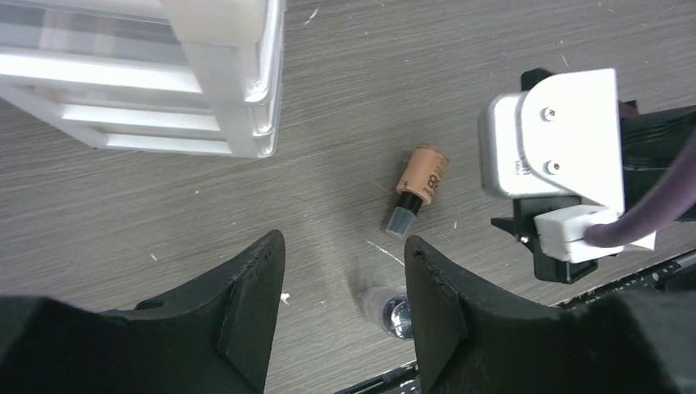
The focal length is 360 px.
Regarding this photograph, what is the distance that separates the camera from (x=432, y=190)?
13.44 inches

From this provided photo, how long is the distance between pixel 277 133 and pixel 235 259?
26.2cm

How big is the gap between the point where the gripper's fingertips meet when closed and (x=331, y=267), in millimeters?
202

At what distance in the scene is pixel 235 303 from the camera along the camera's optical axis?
8.4 centimetres

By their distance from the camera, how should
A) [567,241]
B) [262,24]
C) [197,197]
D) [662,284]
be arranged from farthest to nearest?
1. [662,284]
2. [197,197]
3. [262,24]
4. [567,241]

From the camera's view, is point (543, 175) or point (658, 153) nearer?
point (543, 175)

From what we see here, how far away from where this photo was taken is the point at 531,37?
430mm

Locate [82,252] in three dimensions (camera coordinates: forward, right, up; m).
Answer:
(0.308, -0.233, -0.046)

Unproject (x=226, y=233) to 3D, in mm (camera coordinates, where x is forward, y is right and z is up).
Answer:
(332, -114, -32)

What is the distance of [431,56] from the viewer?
401 millimetres

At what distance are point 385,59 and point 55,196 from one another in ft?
1.133

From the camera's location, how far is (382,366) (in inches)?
13.40

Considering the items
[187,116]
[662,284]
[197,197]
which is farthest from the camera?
[662,284]

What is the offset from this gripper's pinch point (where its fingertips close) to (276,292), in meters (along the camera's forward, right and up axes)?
(-0.017, -0.024, -0.017)

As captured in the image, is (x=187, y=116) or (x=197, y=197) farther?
(x=197, y=197)

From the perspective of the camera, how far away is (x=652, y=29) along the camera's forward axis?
467 mm

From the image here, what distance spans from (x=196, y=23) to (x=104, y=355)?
136mm

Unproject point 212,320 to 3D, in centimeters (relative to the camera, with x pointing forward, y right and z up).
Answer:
(7.0, -2.7, -2.4)

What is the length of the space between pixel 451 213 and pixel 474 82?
0.514ft

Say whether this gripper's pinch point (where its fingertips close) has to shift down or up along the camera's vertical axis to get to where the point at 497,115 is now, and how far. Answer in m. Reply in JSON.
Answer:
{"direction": "up", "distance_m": 0.050}

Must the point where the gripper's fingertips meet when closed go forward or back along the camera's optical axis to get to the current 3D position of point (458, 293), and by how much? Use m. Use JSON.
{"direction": "back", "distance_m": 0.067}

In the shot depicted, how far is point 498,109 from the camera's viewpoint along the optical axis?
0.134 meters

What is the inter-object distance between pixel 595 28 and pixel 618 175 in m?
0.446

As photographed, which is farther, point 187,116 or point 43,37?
point 187,116

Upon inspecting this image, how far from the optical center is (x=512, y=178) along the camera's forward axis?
0.435ft

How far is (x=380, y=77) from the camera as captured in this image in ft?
1.264

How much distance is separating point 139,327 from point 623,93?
0.567 meters
